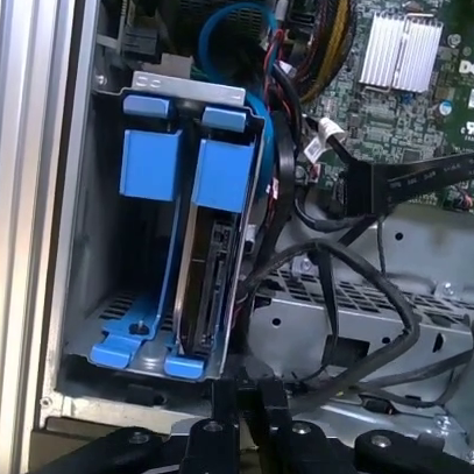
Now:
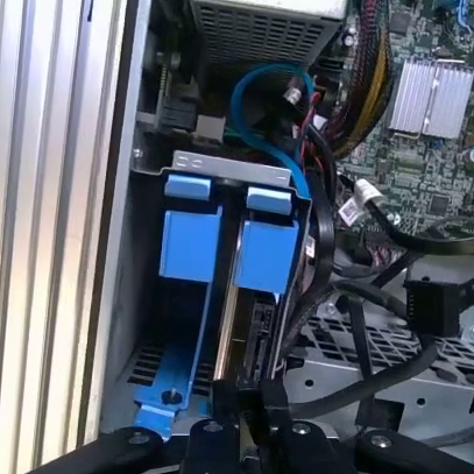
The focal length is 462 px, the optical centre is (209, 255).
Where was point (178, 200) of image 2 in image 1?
[138, 119]
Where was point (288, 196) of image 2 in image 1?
[243, 115]
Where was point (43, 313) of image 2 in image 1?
[25, 270]
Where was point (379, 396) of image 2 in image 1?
[345, 335]
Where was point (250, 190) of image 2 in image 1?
[207, 109]
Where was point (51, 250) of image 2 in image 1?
[33, 207]
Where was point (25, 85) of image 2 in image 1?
[6, 43]
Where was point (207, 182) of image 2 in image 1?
[166, 101]
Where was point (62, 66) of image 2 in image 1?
[43, 25]
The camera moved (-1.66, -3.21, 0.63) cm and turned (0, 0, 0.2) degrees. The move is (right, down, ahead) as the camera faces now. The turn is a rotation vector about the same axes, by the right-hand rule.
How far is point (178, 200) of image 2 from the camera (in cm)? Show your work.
Match in image 1: (138, 119)
Lens distortion: small
Without the rotation = (138, 119) rotated by (0, 0, -0.2) degrees = (138, 119)
Shift in y = 119 - 200 = -81 px
Pixels from centre = 119 - 255 = -136 px
Depth = (focal length * move down - pixels from centre * move ahead) / shift = (462 * (-3.21) - (-136) * 0.63) / (-81) = (-1483.02 - (-85.68)) / (-81) = -1397.34 / (-81) = 17.3 cm
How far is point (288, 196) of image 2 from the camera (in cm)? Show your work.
Match in image 1: (243, 115)
Lens distortion: small
Without the rotation = (243, 115) rotated by (0, 0, -0.2) degrees = (243, 115)
Shift in y = 115 - 196 = -81 px
Pixels from centre = 115 - 255 = -140 px
Depth = (focal length * move down - pixels from centre * move ahead) / shift = (462 * (-3.21) - (-140) * 0.63) / (-81) = (-1483.02 - (-88.2)) / (-81) = -1394.82 / (-81) = 17.2 cm
